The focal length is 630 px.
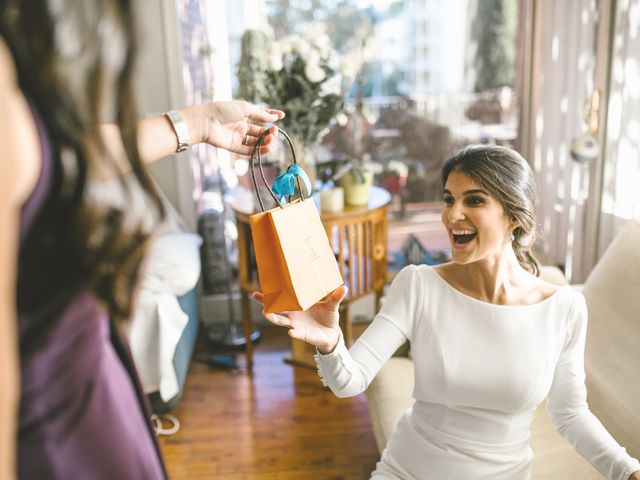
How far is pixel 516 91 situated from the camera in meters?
3.59

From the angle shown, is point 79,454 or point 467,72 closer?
point 79,454

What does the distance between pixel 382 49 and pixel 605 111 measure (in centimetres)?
123

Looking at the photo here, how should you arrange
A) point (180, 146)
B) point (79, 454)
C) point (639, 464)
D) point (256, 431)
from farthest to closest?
point (256, 431) > point (639, 464) > point (180, 146) > point (79, 454)

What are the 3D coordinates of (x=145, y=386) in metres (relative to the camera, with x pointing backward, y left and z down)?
(-2.49, 0.69, 0.58)

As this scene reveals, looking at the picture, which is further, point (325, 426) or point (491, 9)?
point (491, 9)

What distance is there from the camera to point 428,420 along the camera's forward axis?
1.52 meters

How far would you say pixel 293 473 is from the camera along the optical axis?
7.48 feet

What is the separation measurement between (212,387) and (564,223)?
6.33 ft

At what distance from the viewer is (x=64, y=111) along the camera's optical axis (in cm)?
54

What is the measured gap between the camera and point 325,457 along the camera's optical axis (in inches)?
93.4

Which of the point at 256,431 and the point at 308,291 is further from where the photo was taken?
the point at 256,431

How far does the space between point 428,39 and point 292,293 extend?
2.74 m

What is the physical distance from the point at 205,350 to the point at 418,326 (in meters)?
1.98

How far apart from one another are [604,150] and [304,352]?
1667mm

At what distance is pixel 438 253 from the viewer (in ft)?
11.4

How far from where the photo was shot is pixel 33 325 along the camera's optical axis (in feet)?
1.82

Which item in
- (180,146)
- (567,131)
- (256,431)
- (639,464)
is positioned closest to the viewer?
(180,146)

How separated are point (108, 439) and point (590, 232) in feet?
9.10

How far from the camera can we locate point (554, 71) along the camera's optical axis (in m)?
3.25

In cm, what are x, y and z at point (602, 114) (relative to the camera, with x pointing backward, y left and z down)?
(-280, -125, -55)

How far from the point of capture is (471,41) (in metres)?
3.50

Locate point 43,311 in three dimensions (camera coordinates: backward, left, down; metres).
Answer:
(-0.56, 0.24, 0.06)
